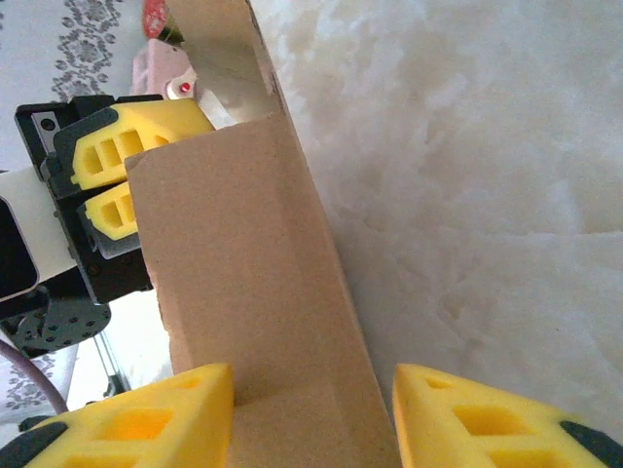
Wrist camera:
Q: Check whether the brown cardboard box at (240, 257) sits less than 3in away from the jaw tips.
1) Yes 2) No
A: 1)
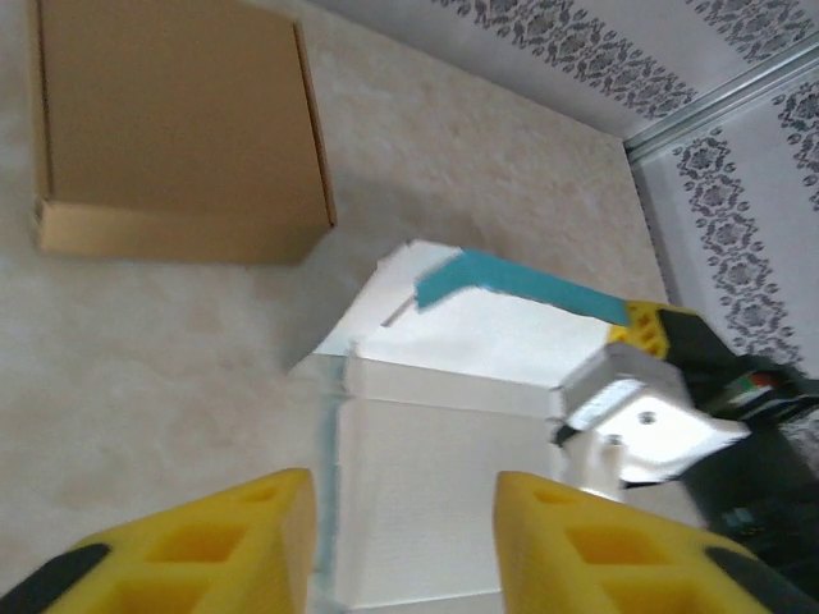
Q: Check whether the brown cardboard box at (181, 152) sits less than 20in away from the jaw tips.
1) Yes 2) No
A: 1)
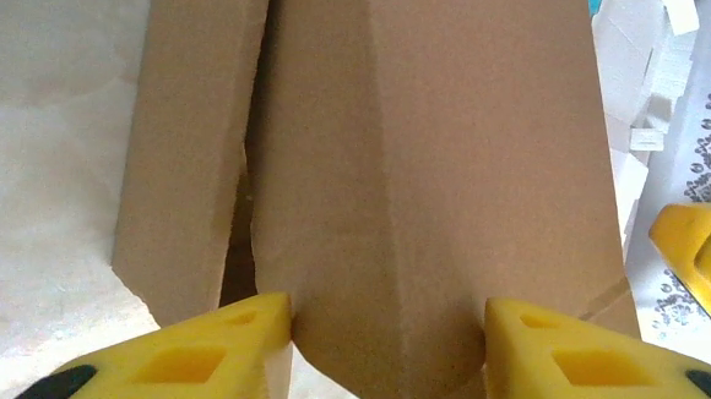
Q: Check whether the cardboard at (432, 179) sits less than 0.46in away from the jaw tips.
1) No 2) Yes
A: 1)
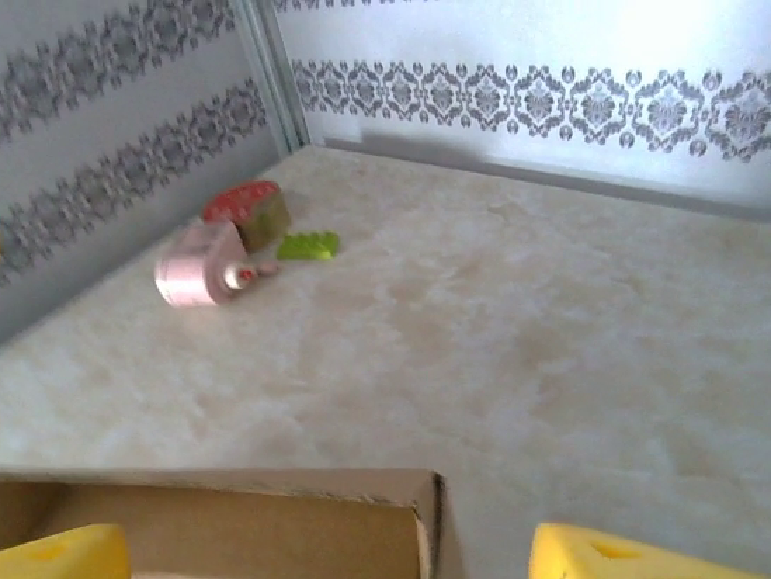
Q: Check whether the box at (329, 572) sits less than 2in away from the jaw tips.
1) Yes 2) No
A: 2)
